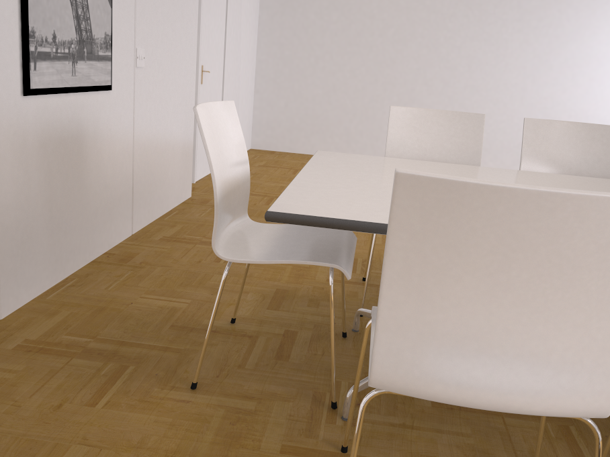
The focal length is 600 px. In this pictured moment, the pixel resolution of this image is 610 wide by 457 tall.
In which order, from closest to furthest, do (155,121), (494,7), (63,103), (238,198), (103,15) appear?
(238,198) → (63,103) → (103,15) → (155,121) → (494,7)

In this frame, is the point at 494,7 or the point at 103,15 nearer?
the point at 103,15

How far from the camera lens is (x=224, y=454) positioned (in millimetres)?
1711

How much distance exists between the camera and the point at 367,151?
7.40 m

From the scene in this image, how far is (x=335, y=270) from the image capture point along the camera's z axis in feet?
10.9

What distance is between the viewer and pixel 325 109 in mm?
7341

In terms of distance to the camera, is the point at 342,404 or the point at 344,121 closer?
the point at 342,404

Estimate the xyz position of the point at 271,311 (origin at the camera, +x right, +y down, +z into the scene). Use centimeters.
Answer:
(-15, 37, 270)

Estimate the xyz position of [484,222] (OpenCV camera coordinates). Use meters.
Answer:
(0.31, -0.01, 1.01)

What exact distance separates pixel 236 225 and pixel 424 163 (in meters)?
0.86

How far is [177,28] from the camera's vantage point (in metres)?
3.98

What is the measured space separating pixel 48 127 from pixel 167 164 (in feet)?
5.09

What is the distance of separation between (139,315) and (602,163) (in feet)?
7.47

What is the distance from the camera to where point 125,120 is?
334 centimetres

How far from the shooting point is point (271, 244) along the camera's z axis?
208cm

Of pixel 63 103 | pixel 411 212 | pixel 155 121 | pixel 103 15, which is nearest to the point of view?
pixel 411 212

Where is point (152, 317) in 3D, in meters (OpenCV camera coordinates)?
(-0.65, 0.37, 2.54)

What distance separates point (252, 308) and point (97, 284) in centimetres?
76

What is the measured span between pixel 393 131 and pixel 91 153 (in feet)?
4.98

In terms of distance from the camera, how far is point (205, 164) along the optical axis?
554 centimetres

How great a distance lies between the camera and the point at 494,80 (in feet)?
23.0

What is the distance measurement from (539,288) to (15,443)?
146 centimetres

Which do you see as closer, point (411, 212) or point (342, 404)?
point (411, 212)
